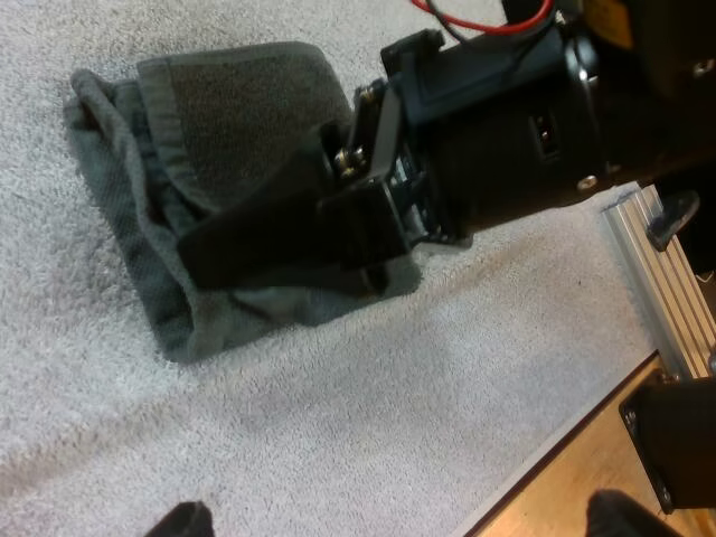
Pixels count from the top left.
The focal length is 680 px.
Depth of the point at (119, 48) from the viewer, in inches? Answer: 12.7 in.
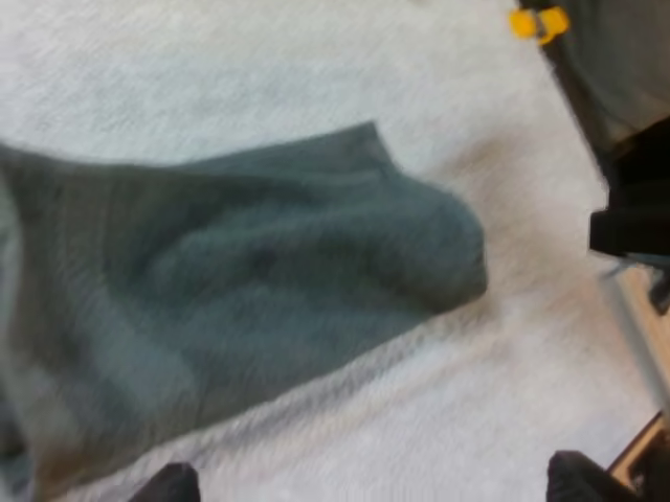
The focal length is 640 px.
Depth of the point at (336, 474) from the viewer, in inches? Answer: 12.7 in.
